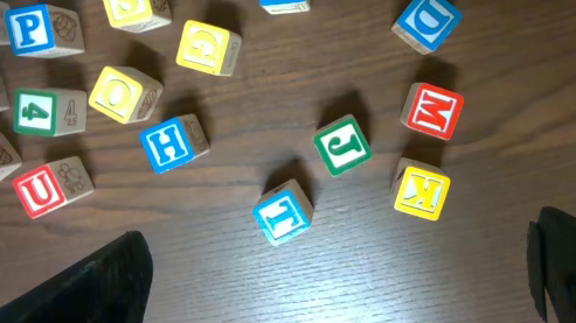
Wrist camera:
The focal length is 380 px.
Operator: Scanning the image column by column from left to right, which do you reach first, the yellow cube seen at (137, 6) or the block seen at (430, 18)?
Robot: the yellow cube
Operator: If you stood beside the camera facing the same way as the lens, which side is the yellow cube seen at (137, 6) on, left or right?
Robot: left
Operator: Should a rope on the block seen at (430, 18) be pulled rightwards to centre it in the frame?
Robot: no
